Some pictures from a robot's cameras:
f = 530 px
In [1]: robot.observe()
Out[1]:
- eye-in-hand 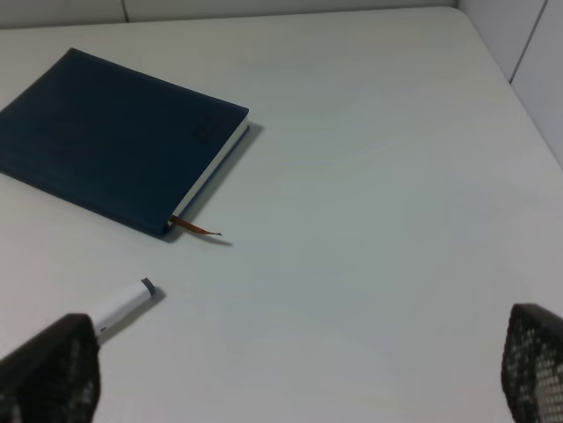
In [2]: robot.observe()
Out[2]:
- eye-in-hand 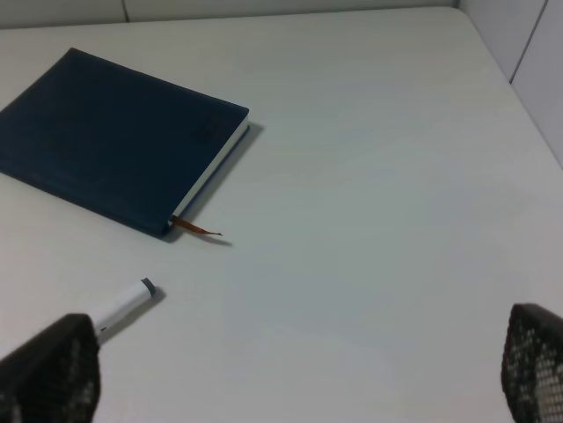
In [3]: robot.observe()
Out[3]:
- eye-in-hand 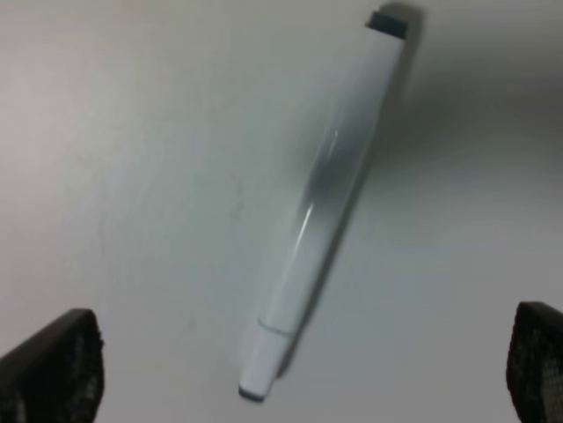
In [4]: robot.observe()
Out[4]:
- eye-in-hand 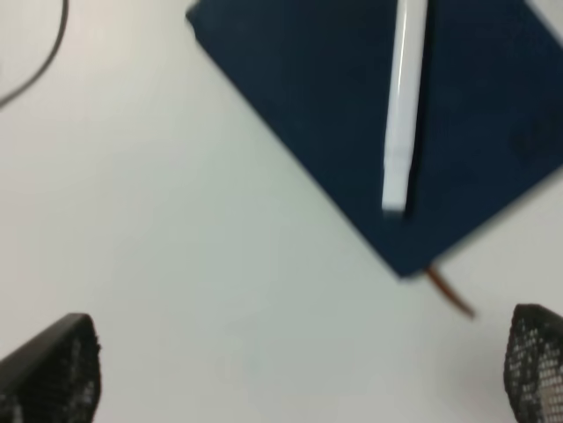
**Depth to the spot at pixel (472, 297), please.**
34.3 cm

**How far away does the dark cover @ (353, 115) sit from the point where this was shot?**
31.8 cm

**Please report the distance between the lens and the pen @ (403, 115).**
30.3 cm

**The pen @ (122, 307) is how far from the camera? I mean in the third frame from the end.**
39.3 cm

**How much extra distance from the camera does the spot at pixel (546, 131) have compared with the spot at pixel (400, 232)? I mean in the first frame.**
7.5 cm

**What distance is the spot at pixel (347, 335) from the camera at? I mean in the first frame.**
39.5 cm

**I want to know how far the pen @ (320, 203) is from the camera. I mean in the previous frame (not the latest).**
20.4 cm

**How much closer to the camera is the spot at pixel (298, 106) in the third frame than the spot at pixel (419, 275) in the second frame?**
23.8 cm

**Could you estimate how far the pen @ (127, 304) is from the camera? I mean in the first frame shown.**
39.5 cm

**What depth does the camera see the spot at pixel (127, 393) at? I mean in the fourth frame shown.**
37.1 cm

